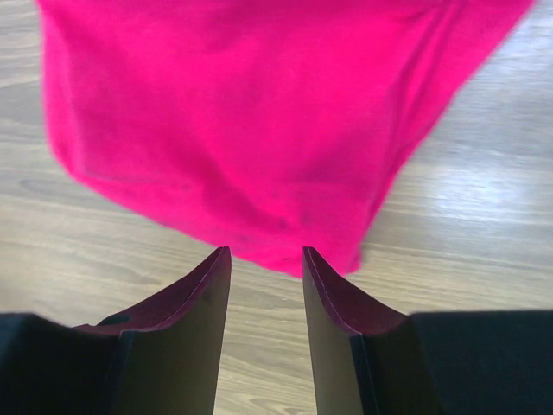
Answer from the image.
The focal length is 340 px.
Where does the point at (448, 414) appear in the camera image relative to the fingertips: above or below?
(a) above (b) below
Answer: (b)
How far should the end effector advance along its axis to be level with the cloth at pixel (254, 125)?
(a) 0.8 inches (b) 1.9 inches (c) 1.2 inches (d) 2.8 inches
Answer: (d)
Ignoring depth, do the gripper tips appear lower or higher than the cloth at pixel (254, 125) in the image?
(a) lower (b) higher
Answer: (a)
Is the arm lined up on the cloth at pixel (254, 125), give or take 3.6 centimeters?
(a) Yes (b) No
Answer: (a)
